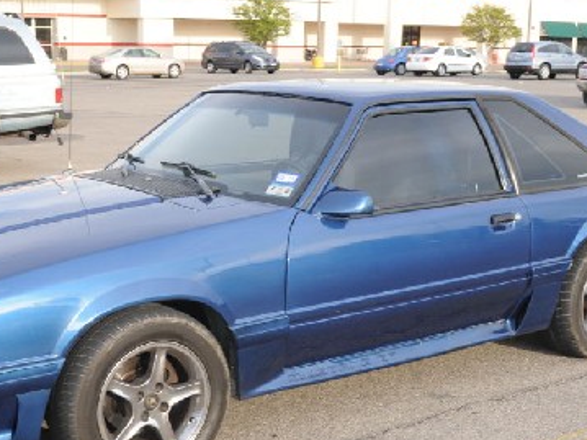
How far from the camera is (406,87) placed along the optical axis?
16.6 ft

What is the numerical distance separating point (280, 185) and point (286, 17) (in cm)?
6184

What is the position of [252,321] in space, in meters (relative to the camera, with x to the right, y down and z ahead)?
(-0.16, 0.40, 4.03)

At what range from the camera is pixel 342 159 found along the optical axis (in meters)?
4.46

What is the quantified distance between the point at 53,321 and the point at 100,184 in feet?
4.50

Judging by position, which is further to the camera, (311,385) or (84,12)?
(84,12)

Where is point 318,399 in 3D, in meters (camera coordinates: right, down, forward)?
(0.12, 0.86, 4.80)

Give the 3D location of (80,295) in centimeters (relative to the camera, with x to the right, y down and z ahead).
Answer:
(-76, 27, 359)

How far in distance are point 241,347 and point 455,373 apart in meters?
1.60

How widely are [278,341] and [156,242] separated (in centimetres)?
68

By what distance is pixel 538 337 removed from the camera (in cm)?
573

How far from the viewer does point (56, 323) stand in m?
3.54

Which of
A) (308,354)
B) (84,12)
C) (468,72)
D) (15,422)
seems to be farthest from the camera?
(84,12)

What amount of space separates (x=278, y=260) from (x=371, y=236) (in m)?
0.50

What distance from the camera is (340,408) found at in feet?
15.4

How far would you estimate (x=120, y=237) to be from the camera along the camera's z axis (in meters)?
3.88

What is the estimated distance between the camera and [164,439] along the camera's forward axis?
12.7ft

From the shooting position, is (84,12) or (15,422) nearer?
(15,422)

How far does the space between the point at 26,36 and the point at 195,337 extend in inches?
379

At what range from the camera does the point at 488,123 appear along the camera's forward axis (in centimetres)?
506

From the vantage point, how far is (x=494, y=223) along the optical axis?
15.8ft

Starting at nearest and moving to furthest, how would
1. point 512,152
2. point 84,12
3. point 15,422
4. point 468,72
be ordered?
1. point 15,422
2. point 512,152
3. point 468,72
4. point 84,12

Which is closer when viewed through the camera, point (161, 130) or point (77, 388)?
point (77, 388)
